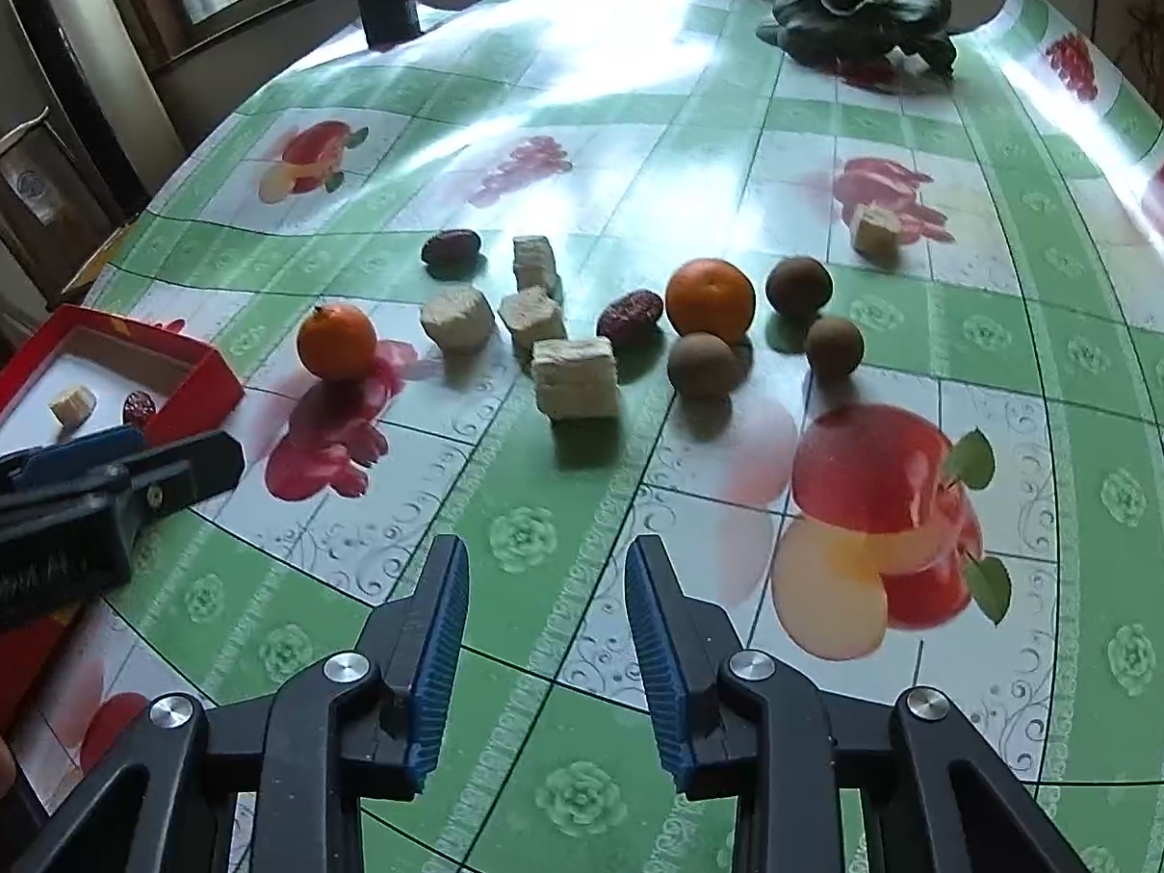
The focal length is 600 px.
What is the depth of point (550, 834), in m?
0.122
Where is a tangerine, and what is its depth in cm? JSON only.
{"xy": [336, 340], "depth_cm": 23.5}
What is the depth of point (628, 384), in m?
0.214
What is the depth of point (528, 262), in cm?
24.5
